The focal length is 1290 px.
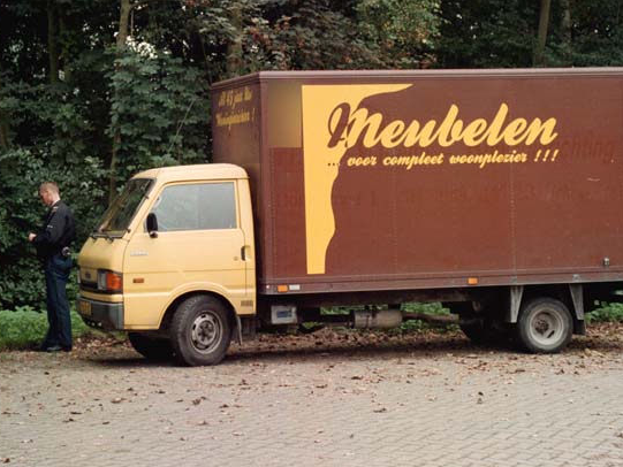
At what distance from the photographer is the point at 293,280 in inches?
580

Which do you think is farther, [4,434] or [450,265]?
[450,265]

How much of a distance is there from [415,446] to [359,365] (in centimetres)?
519

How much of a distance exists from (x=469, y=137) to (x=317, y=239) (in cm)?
220

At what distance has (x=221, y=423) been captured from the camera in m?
10.7

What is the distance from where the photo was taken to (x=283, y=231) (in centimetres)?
1469

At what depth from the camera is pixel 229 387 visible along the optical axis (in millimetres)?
12994

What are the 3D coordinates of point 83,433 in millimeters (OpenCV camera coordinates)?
(-1829, 1602, 10381)

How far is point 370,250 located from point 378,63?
21.6ft

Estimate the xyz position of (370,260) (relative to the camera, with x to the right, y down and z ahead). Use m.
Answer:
(0.68, 0.31, 14.97)

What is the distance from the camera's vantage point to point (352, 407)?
454 inches

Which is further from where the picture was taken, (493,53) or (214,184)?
(493,53)

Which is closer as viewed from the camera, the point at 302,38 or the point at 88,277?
the point at 88,277

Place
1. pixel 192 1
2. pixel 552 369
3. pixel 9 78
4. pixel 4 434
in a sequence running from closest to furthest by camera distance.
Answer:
pixel 4 434 < pixel 552 369 < pixel 192 1 < pixel 9 78

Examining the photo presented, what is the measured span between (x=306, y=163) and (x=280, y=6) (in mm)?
7044

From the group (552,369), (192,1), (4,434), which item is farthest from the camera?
(192,1)

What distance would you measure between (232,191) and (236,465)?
611 centimetres

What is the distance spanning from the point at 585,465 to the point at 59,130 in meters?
16.6

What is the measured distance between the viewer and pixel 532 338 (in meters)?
15.8

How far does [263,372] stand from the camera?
14.2 m

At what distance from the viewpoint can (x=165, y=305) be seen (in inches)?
569

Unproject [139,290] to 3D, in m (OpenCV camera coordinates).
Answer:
(-1.91, 0.63, 14.37)

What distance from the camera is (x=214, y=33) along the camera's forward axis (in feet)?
67.8
